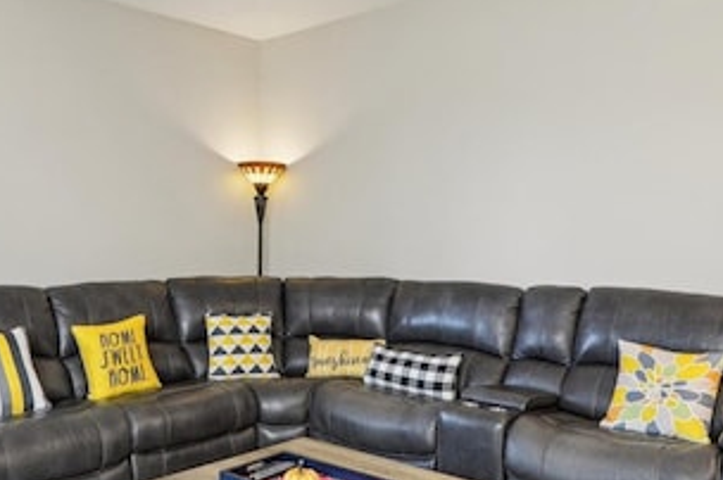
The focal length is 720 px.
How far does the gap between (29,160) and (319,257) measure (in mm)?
2100

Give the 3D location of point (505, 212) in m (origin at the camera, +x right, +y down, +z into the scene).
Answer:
(0.81, -0.16, 4.37)

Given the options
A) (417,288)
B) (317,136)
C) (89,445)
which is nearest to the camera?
(89,445)

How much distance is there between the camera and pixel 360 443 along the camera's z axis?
11.9 ft

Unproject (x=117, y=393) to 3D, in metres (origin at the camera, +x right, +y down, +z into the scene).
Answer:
(-1.28, 0.80, 3.63)

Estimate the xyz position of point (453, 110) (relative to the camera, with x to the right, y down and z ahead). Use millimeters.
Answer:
(539, -797, 4586)

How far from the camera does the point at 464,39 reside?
4.52 meters

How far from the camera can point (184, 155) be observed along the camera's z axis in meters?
5.04

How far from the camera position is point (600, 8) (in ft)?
13.2

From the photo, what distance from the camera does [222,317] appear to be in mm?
4321

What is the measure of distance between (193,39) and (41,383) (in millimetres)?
2747

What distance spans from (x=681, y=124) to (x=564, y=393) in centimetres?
144

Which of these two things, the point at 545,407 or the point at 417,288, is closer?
the point at 545,407

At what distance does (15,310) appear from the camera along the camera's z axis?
356cm

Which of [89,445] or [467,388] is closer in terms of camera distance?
[89,445]

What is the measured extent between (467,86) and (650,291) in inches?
63.7

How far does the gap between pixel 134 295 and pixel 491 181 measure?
2220 mm

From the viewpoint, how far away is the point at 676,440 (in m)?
3.08

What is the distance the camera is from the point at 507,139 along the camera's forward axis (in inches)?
172

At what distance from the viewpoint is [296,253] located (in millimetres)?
5392

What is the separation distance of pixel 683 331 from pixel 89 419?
2702 mm

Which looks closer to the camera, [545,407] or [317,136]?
[545,407]

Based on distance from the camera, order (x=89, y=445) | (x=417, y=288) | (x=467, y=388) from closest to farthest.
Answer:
1. (x=89, y=445)
2. (x=467, y=388)
3. (x=417, y=288)
